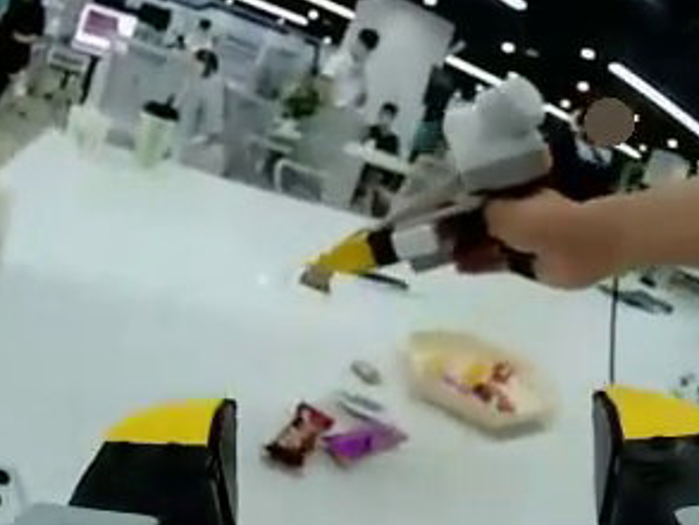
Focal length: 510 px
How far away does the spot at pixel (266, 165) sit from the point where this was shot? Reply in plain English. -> The depth of the spot at pixel (266, 165) is 2.96 metres.
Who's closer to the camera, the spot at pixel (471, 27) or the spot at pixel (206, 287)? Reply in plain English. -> The nearer to the camera, of the spot at pixel (471, 27) and the spot at pixel (206, 287), is the spot at pixel (206, 287).
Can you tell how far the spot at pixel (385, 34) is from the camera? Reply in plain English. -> From the viewpoint of this photo, the spot at pixel (385, 34) is 4.86 metres away.
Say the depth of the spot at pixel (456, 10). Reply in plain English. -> The spot at pixel (456, 10) appears at a camera distance of 4.71 metres.
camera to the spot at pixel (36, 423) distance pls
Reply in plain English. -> Measured from the camera, the spot at pixel (36, 423) is 0.31 metres away.
